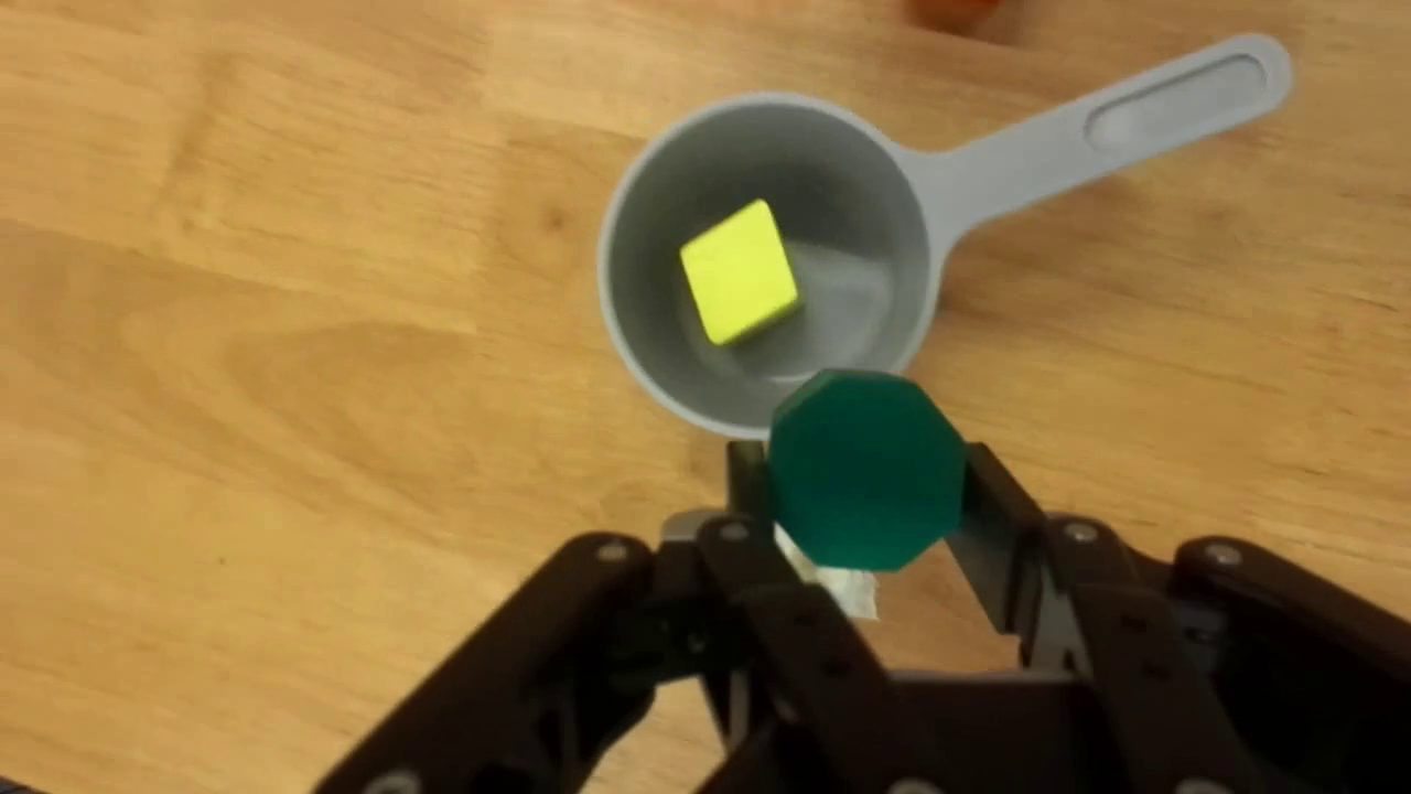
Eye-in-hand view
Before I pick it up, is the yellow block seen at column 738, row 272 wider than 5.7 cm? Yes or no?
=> no
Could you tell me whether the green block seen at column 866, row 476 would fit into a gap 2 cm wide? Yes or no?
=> no
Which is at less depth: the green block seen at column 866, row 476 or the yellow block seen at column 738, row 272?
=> the green block
